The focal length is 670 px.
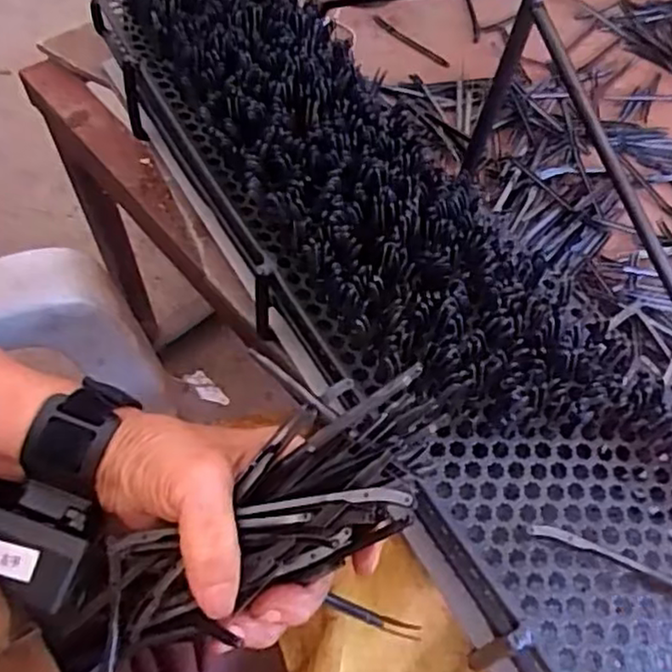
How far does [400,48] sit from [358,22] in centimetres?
5.4

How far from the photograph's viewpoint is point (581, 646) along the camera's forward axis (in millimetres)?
298

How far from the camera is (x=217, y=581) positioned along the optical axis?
285 millimetres

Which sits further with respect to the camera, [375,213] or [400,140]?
[400,140]

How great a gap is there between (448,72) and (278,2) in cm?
22.8

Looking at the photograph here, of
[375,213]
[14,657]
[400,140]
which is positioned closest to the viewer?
[14,657]

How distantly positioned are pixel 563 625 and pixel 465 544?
51mm

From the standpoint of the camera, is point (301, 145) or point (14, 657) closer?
point (14, 657)

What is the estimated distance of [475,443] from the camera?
342 millimetres

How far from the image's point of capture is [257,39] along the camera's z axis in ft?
1.42

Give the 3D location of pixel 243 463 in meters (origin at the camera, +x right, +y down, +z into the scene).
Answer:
(-0.039, 0.053, 0.312)

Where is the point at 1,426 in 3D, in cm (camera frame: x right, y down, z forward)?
(-14.8, 3.7, 32.6)

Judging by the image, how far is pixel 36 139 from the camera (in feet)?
3.86

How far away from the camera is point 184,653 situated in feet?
1.28

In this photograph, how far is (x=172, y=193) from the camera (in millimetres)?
523

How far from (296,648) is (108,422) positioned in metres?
0.18

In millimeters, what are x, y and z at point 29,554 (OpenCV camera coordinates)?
(-130, 89, 320)

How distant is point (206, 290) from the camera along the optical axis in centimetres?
49.5

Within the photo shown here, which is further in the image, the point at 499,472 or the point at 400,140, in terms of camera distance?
the point at 400,140

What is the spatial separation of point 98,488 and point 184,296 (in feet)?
2.65

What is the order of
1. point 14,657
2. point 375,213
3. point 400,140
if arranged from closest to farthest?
point 14,657 → point 375,213 → point 400,140

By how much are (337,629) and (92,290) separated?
0.24 m

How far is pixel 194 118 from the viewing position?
446 mm
